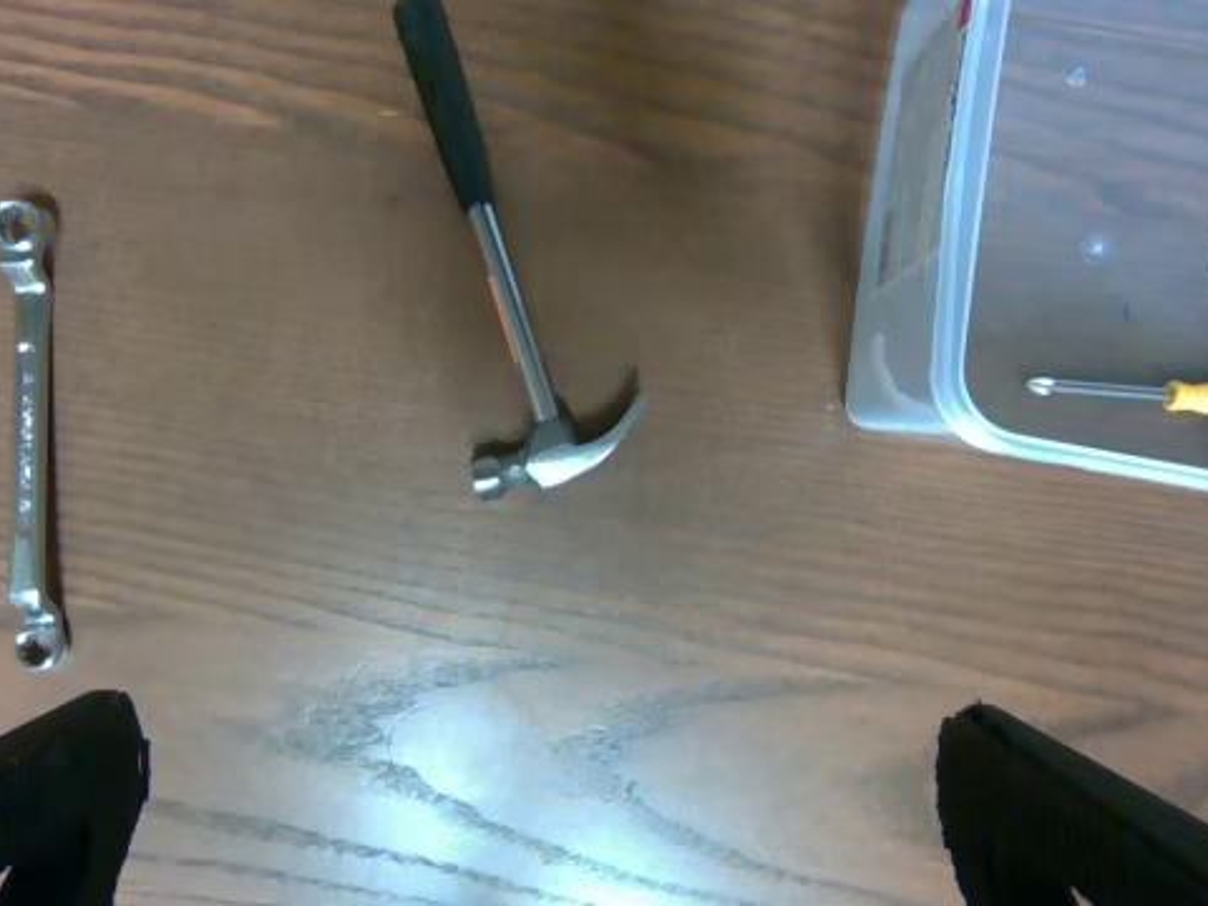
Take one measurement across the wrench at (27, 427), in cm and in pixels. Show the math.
Real size ≈ 16.6 cm
Edges: (20, 202), (35, 667)
Apparent size = √((35 − 20)² + (667 − 202)²) = 465 px
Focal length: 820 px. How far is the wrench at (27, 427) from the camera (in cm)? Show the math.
Distance = focal length × real size / apparent size = 820 × 16.6 / 465 = 29.3 cm
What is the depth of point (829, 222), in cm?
30.1
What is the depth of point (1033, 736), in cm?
8.2
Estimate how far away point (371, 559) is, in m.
0.294
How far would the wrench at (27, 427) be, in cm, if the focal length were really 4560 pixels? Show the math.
Distance = focal length × real size / apparent size = 4560 × 16.6 / 465 = 162.8 cm
